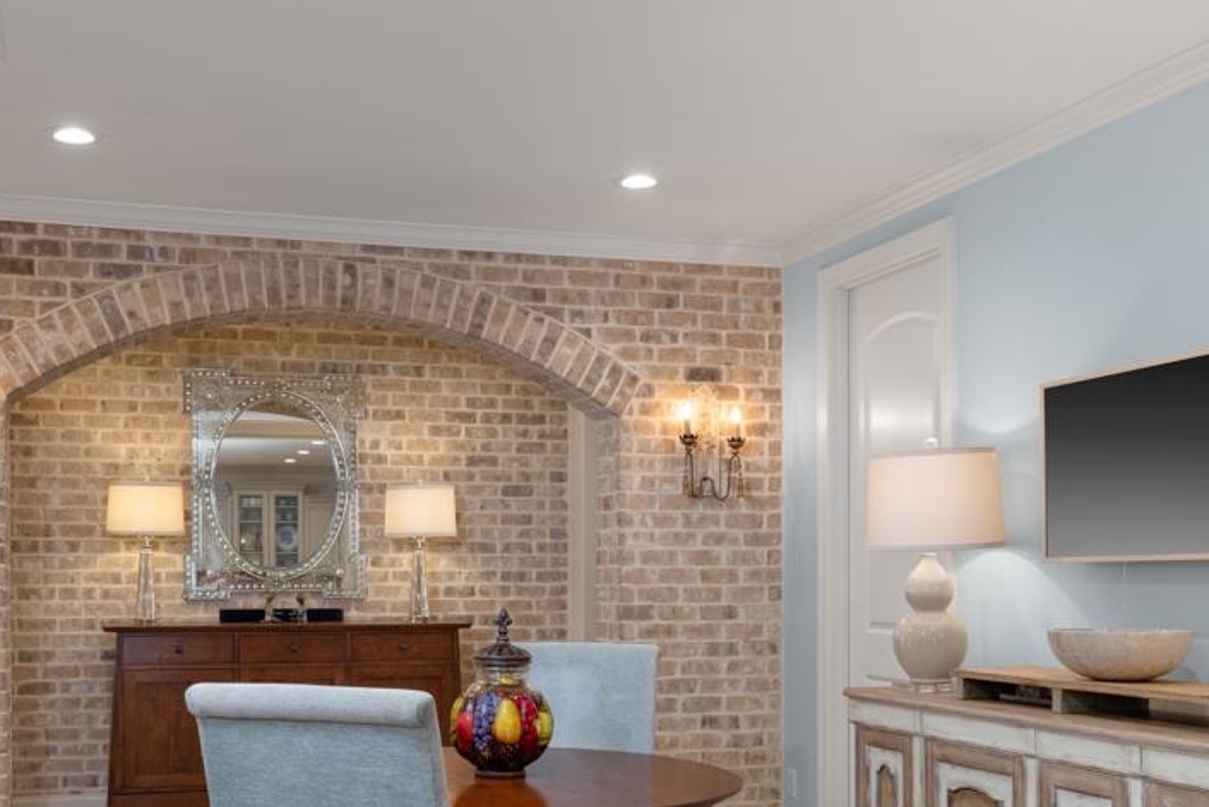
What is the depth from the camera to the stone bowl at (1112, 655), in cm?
360.2
